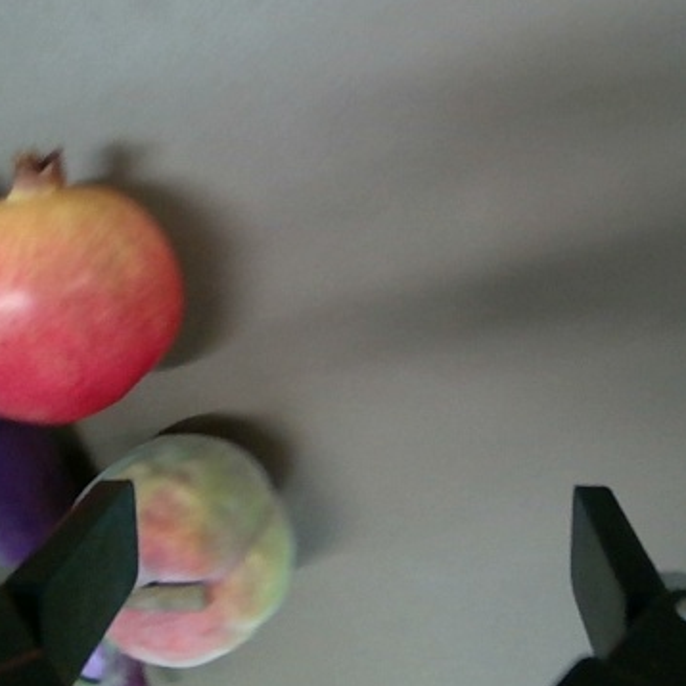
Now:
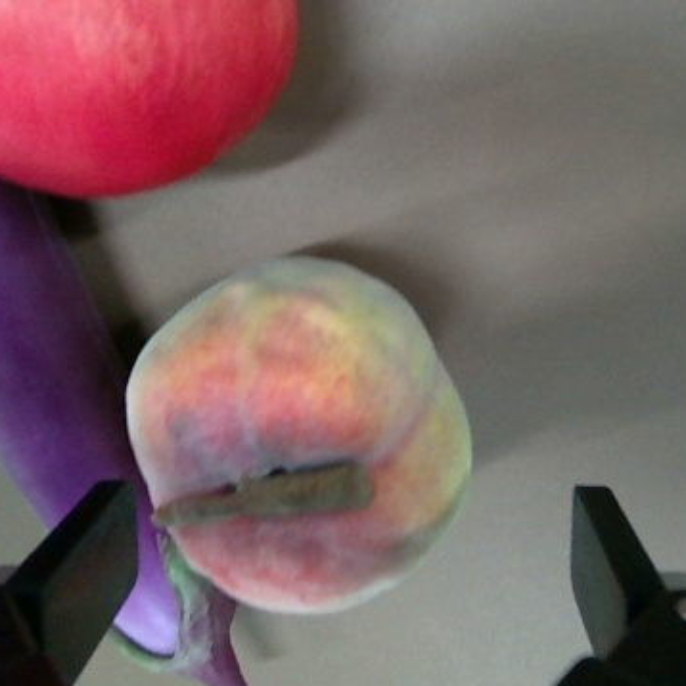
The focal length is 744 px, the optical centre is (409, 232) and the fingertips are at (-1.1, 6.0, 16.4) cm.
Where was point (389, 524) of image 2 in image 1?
[219, 619]
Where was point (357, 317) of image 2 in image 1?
[207, 493]
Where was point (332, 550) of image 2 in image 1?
[185, 633]
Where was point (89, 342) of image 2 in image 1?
[49, 477]
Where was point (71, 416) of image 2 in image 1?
[36, 526]
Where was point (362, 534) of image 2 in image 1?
[202, 624]
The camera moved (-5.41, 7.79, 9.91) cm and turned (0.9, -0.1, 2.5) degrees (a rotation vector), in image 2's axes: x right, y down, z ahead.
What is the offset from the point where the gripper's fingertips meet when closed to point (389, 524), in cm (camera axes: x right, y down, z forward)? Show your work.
Match in image 1: (219, 619)
Lens distortion: small
With the camera's turn undone = (219, 619) rotated by (-0.9, 0.1, -2.5) degrees = (236, 642)
Shift in x = 236 - 389 = -153 px
Pixels from centre = 236 - 409 = -173 px
Depth = (focal length * move right - pixels from centre * move ahead) / shift = (744 * (-5.41) - (-173) * 9.91) / (-153) = (-4025.04 - (-1714.43)) / (-153) = -2310.61 / (-153) = 15.1 cm
Right of the camera = (x - centre x) * depth / focal length = (389 - 409) * 15.1 / 744 = -0.4 cm
Down from the camera = (y - centre y) * depth / focal length = (524 - 232) * 15.1 / 744 = 5.9 cm
From the fingertips = (right, down, depth) - fingertips = (-0.4, 5.9, 15.1) - (-1.1, 6.0, 16.4) = (0.7, -0.1, -1.3) cm
If I closed now, would that point be between the fingertips? yes
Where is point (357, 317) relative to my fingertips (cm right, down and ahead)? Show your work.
Match in image 1: (207, 493)
Lens distortion: small
With the camera's turn undone = (207, 493) rotated by (-0.9, 0.1, -2.5) degrees = (219, 515)
Shift in y = 515 - 317 = 198 px
Pixels from centre = 515 - 232 = 283 px
Depth = (focal length * move down - pixels from centre * move ahead) / shift = (744 * 7.79 - 283 * 9.91) / 198 = (5795.76 - 2804.53) / 198 = 2991.23 / 198 = 15.1 cm
Right of the camera = (x - centre x) * depth / focal length = (357 - 409) * 15.1 / 744 = -1.1 cm
Down from the camera = (y - centre y) * depth / focal length = (317 - 232) * 15.1 / 744 = 1.7 cm
From the fingertips = (right, down, depth) - fingertips = (-1.1, 1.7, 15.1) - (-1.1, 6.0, 16.4) = (0.0, -4.3, -1.3) cm
If I closed now, would that point be between the fingertips? no
